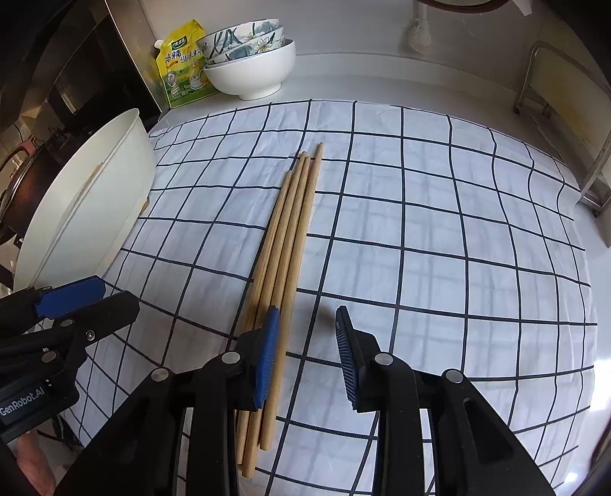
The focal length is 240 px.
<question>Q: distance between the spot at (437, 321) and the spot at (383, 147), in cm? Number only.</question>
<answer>15.4</answer>
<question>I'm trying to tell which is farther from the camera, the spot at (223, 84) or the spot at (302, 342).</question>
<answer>spot at (223, 84)</answer>
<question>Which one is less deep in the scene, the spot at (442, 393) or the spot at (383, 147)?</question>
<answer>spot at (442, 393)</answer>
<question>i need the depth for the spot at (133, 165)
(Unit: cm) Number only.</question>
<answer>16.6</answer>
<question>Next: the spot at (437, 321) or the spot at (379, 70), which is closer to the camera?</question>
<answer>spot at (437, 321)</answer>
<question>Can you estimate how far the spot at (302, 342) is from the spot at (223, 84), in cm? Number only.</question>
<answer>32.8</answer>
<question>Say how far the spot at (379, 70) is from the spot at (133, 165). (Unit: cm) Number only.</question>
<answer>36.9</answer>
